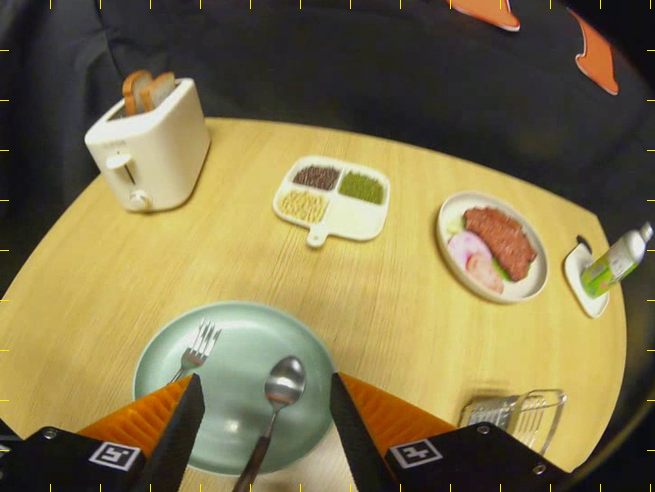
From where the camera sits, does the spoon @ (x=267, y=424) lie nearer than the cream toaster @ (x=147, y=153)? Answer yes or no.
Yes
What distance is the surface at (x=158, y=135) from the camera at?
319 millimetres
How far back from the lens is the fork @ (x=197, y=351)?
282 millimetres
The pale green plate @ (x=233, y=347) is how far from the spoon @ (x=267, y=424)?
105 millimetres
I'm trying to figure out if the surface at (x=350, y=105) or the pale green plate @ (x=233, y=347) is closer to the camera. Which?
The pale green plate @ (x=233, y=347)
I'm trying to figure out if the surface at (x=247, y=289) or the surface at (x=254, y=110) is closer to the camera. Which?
The surface at (x=247, y=289)
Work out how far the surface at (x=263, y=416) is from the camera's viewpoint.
248 millimetres
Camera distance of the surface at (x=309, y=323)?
333 millimetres
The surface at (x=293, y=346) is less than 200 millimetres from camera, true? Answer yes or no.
No
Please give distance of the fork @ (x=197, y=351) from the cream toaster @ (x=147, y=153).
300 millimetres
